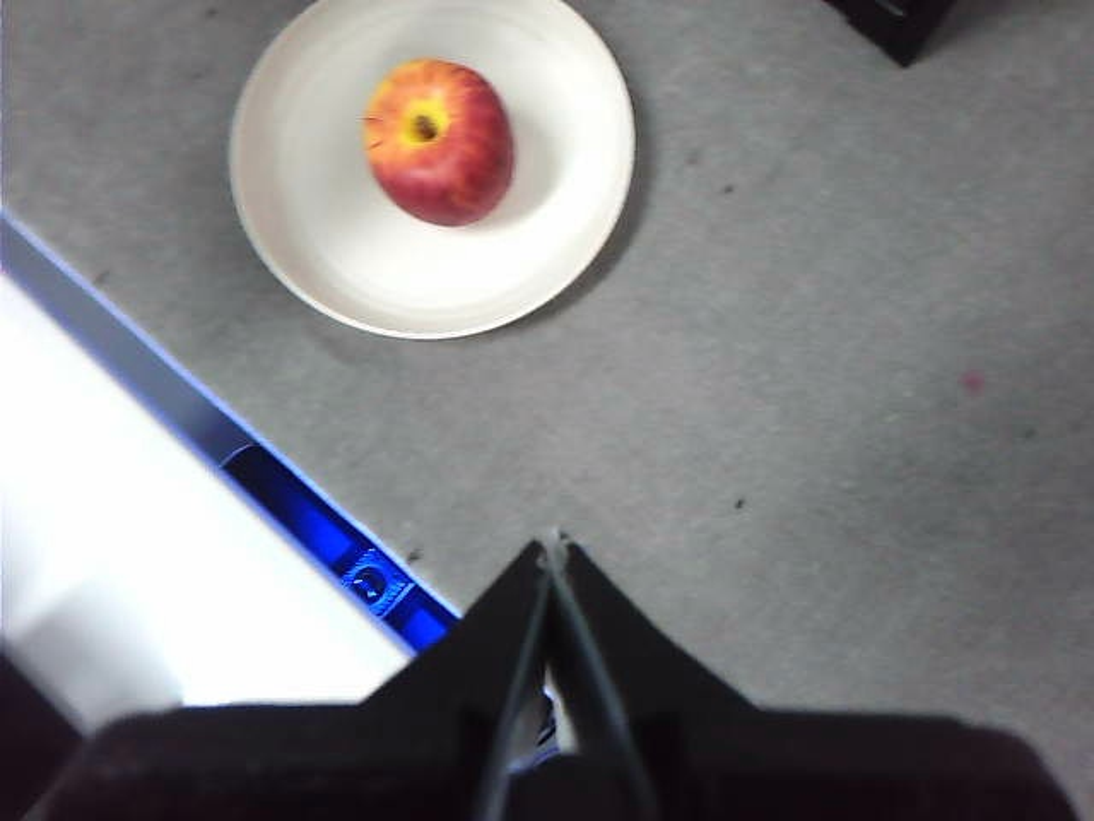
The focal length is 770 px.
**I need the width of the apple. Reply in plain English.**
About 6.7 centimeters, judging by the image.

